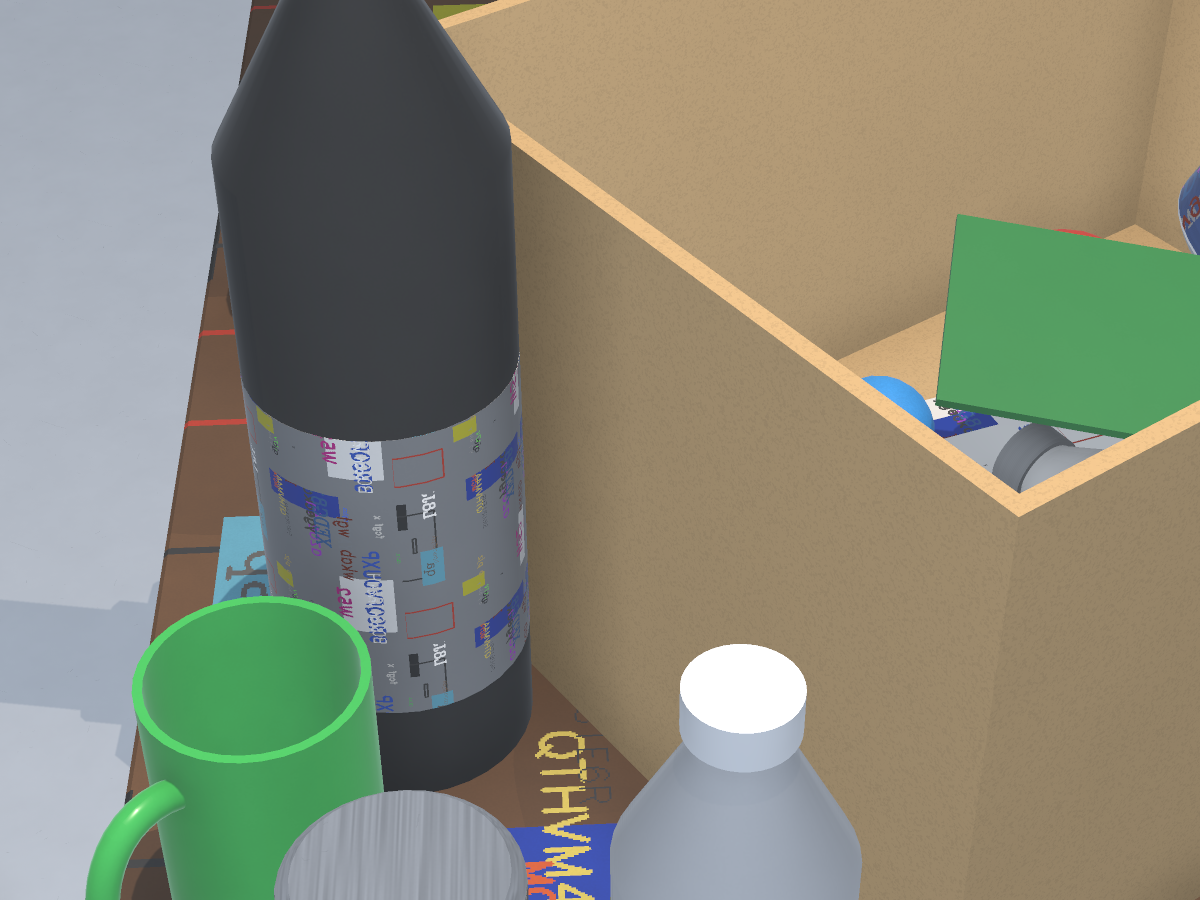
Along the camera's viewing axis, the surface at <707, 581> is 67.0 cm out.
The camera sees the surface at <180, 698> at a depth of 67.7 cm.
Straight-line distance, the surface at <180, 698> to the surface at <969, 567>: 25.9 cm.
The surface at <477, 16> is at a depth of 73.3 cm.
